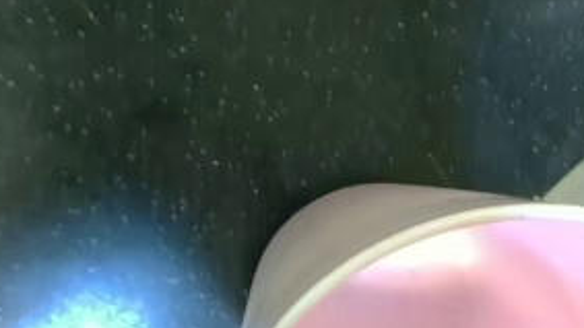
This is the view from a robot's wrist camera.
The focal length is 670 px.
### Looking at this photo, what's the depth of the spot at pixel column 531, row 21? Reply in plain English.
From the viewpoint of this photo, the spot at pixel column 531, row 21 is 16.8 centimeters away.

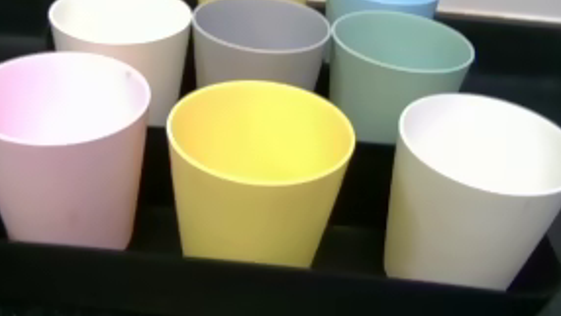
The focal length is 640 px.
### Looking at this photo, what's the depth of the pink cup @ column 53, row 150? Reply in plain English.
From the viewpoint of this photo, the pink cup @ column 53, row 150 is 23.7 centimeters away.

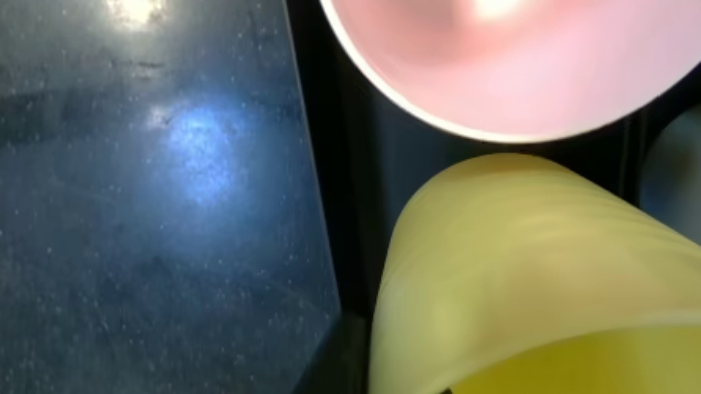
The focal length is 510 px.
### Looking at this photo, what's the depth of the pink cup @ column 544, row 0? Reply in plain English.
From the viewpoint of this photo, the pink cup @ column 544, row 0 is 15.4 centimeters away.

